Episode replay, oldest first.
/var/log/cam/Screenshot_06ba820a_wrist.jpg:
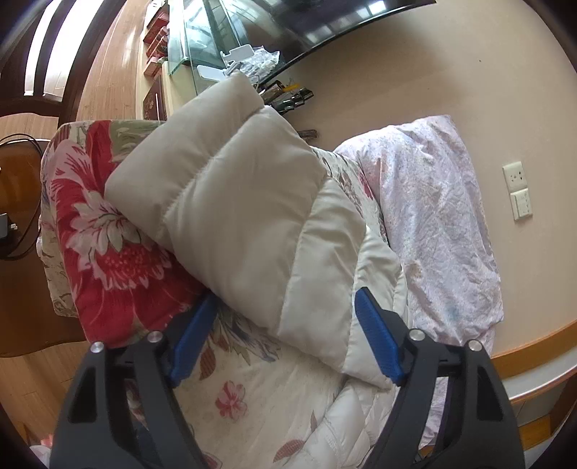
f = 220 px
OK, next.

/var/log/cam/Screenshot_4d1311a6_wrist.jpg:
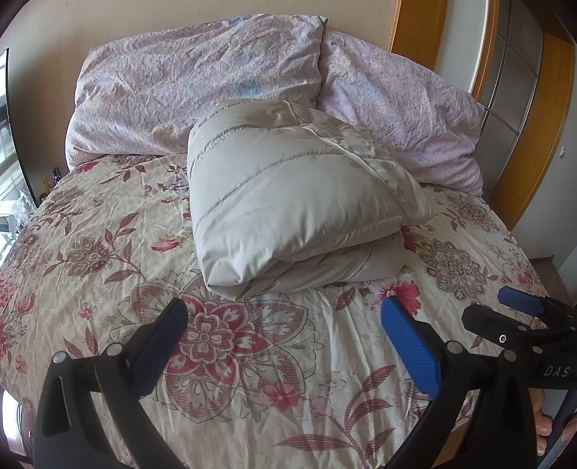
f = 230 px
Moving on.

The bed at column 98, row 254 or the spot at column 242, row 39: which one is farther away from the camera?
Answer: The spot at column 242, row 39 sits farther back.
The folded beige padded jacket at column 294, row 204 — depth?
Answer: Around 193 millimeters.
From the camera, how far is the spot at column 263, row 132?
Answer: The spot at column 263, row 132 sits about 255 millimeters away.
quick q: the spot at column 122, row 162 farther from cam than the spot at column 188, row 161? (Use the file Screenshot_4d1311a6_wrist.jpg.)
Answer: Yes.
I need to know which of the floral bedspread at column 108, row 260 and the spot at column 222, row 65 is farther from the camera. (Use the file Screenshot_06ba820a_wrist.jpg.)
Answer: The spot at column 222, row 65 is the farther one.
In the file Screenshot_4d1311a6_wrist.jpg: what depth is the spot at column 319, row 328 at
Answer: Maybe 216 millimeters.
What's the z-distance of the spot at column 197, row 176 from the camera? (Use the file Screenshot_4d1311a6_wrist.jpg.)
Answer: 243 millimeters from the camera.
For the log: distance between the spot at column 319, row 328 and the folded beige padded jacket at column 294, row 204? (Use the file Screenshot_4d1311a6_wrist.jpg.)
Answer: approx 124 millimeters
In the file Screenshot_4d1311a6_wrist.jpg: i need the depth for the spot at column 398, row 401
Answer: Roughly 163 millimeters.
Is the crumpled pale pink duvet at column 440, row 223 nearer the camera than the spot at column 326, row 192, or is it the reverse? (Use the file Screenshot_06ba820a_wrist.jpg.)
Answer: The spot at column 326, row 192 is closer.
